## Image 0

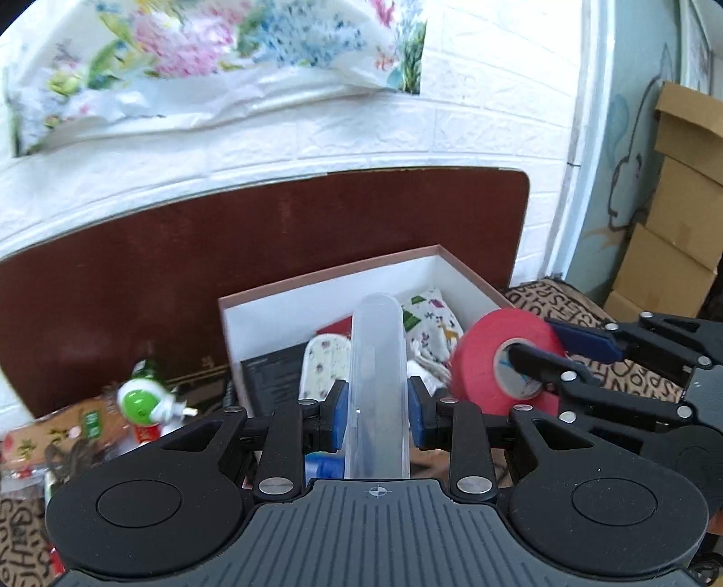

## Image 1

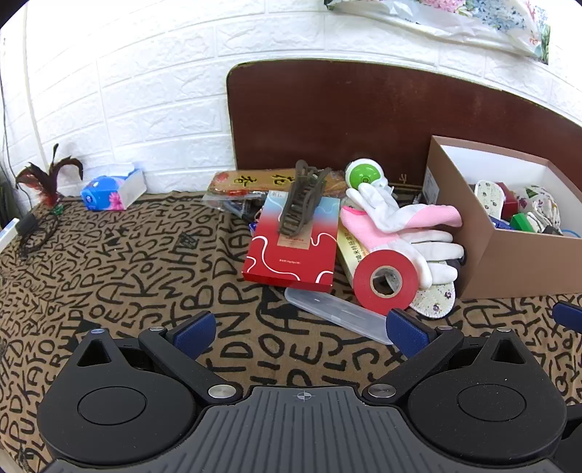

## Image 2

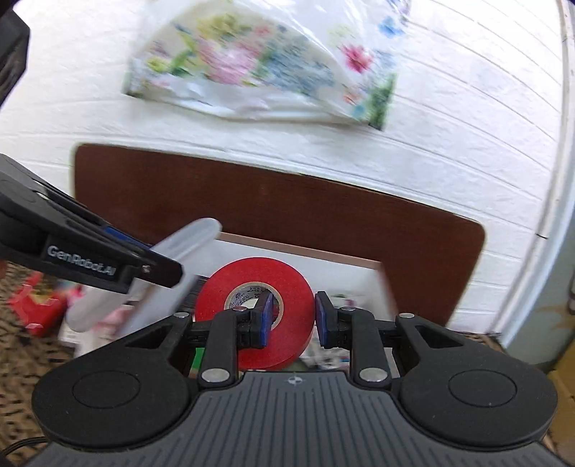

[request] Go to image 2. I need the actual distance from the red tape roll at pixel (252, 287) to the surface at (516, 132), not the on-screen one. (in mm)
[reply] 588 millimetres
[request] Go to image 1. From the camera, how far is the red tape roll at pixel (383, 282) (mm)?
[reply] 336 millimetres
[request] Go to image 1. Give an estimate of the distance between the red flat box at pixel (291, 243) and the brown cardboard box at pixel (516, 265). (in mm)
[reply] 285 millimetres
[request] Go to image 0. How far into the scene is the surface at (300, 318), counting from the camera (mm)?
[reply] 421 millimetres
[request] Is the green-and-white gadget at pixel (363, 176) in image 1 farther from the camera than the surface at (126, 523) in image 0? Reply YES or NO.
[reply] YES
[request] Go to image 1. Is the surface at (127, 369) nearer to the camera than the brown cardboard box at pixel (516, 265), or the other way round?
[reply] The surface at (127, 369)
